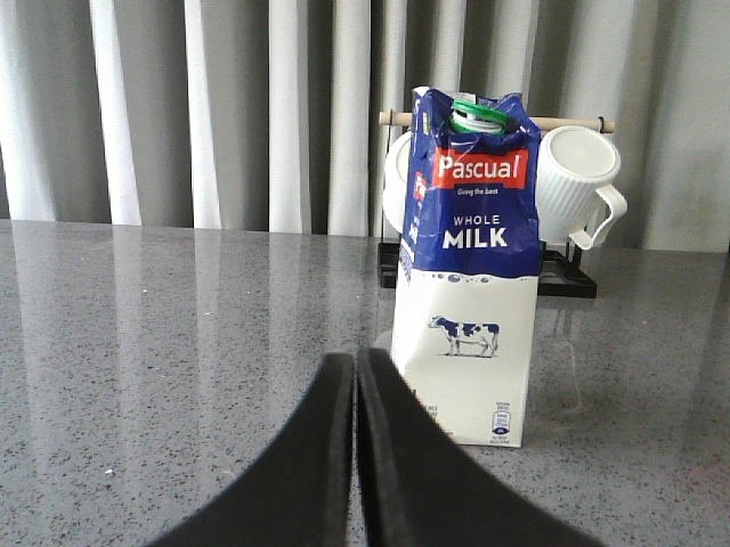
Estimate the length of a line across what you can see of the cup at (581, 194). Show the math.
Physical size ~ 11.9 cm
Edge pixels: (581, 128), (581, 248)
Apparent size = 248 - 128 = 120 px
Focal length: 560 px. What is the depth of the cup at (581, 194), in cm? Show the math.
Depth = focal length * physical size / apparent size = 560 * 11.9 / 120 = 55.5 cm
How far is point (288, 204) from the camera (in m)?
0.772
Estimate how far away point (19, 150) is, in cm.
76.5
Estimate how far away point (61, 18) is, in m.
0.746
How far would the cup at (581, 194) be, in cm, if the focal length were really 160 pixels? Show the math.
Depth = focal length * physical size / apparent size = 160 * 11.9 / 120 = 15.9 cm
